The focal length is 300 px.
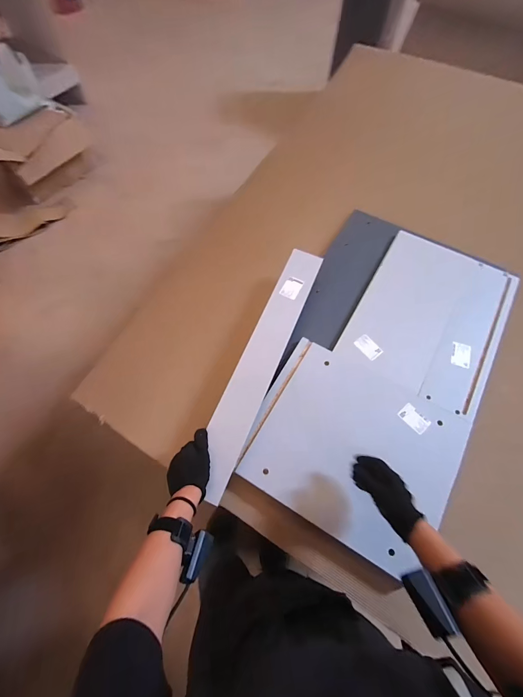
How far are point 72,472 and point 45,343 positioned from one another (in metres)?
0.773

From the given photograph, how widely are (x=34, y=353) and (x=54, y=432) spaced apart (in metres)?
0.475

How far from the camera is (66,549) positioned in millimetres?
1488

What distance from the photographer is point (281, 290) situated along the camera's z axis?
0.740 meters

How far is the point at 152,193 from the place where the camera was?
2327 mm

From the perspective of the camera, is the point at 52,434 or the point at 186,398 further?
the point at 52,434

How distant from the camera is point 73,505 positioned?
1575 mm

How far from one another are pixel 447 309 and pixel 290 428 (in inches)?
19.31

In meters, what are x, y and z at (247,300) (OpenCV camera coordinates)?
(-0.042, -0.135, 0.868)

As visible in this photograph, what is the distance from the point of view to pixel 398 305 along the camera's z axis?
2.554ft

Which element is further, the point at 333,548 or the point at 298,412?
the point at 298,412

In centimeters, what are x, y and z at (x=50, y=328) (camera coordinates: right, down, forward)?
(-131.4, -11.9, 181.0)

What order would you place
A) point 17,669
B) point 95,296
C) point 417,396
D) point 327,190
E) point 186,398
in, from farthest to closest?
point 95,296
point 17,669
point 327,190
point 186,398
point 417,396

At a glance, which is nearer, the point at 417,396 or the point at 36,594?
the point at 417,396

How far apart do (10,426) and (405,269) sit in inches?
78.31

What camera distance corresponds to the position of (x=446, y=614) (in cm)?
34.7

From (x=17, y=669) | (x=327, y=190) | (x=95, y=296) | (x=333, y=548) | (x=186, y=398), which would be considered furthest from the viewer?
(x=95, y=296)

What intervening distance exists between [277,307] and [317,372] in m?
0.182

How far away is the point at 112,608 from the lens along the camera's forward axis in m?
0.308

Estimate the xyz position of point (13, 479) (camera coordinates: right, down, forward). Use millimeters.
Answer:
(-1327, 700, 1488)

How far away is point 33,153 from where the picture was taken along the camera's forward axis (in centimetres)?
207.3

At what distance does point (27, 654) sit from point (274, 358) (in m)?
1.889

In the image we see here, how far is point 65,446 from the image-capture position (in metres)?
1.628
